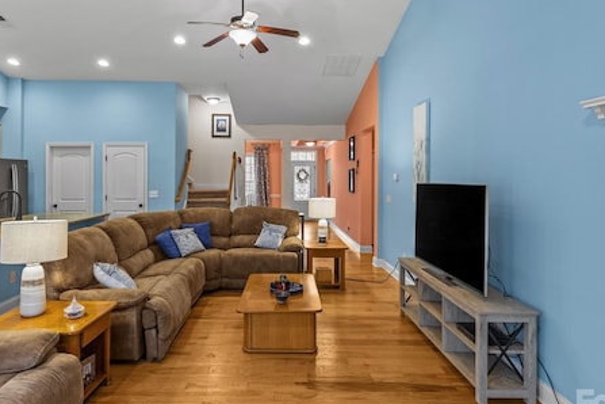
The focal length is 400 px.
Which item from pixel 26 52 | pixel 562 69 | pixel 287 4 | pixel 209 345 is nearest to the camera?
pixel 562 69

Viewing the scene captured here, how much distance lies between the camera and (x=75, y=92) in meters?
6.82

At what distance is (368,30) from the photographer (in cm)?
553

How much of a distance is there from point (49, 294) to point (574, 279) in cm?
352

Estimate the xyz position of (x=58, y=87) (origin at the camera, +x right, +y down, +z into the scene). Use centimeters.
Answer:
(-433, -203, 679)

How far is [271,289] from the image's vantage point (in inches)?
141

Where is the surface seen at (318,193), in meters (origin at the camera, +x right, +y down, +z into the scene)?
(0.50, -0.31, 13.06)

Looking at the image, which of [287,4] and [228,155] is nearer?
[287,4]

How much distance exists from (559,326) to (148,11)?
5.36 meters

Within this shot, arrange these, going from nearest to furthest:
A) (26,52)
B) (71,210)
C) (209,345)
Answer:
1. (209,345)
2. (26,52)
3. (71,210)

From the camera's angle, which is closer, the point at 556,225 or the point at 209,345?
the point at 556,225

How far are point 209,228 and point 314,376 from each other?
2968 millimetres

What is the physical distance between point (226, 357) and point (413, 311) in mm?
1911

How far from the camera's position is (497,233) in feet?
10.5

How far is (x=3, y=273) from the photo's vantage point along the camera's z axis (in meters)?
3.91

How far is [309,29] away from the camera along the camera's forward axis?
5456 mm

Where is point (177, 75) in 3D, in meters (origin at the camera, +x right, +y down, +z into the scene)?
(-2.15, -2.18, 6.67)

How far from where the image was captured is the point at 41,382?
1834mm

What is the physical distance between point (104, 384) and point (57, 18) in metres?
4.74

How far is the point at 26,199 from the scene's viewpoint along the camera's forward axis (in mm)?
6659

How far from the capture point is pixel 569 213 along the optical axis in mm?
2435

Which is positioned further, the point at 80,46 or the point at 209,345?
the point at 80,46

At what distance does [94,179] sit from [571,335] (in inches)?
278
